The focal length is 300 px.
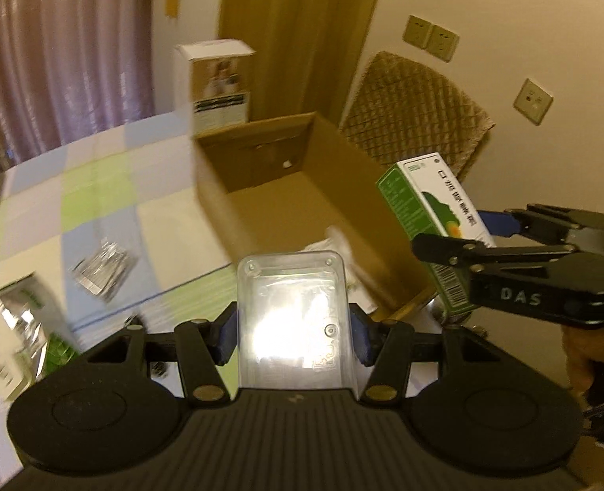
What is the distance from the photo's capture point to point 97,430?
0.130 ft

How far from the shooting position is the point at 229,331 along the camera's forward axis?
11.8 centimetres

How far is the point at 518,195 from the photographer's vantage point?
626 mm

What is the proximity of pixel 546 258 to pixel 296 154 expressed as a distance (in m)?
0.452

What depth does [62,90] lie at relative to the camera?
909 mm

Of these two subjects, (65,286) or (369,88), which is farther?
(369,88)

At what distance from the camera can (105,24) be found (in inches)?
31.88

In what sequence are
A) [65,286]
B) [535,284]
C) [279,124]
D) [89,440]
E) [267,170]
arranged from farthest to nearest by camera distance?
1. [267,170]
2. [279,124]
3. [65,286]
4. [535,284]
5. [89,440]

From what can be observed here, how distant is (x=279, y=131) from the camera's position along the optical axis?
1.462 feet

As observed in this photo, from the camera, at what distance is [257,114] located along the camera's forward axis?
31.86 inches

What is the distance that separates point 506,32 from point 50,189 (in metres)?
1.082

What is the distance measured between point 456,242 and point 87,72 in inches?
62.17

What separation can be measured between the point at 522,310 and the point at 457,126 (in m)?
0.684

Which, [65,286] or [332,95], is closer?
[65,286]

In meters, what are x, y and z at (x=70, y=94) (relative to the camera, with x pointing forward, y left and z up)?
(0.957, 1.128, 0.727)

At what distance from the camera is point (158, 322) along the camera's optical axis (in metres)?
0.335

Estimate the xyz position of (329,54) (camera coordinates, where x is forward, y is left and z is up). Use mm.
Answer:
(772, -88, 591)

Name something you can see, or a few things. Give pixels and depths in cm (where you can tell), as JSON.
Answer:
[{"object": "cardboard box", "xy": [301, 191], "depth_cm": 52.6}, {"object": "clear case", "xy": [293, 310]}]
